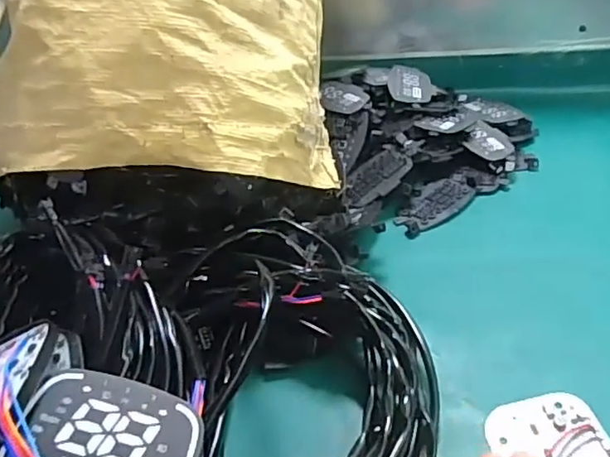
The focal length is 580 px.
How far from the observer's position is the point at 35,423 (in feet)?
1.180

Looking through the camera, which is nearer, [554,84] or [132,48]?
[132,48]

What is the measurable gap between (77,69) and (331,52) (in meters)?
0.493

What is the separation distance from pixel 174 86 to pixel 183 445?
306mm

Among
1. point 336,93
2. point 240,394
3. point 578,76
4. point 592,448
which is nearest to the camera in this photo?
point 592,448

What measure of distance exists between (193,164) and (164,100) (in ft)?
0.206

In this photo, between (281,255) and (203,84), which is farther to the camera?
(281,255)

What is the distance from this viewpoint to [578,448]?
1.372ft

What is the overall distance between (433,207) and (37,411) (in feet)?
1.501

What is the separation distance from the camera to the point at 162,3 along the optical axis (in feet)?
1.685

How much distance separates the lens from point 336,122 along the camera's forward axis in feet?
2.466

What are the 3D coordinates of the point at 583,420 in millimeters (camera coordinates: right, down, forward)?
(209, 143, 432)

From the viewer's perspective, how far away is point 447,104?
0.772 meters

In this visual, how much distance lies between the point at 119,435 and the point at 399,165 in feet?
1.472

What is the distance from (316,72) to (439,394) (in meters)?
0.377

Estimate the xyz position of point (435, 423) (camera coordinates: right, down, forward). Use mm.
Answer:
(101, 148, 450)

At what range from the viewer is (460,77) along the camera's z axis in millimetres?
895

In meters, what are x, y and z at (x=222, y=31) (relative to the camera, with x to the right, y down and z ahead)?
(-0.077, -0.185, 0.536)

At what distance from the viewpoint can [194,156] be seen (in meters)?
0.525

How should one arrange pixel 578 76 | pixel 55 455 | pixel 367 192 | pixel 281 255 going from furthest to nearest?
1. pixel 578 76
2. pixel 367 192
3. pixel 281 255
4. pixel 55 455

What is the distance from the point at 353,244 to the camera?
61.7 centimetres

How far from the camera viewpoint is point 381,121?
2.539 ft
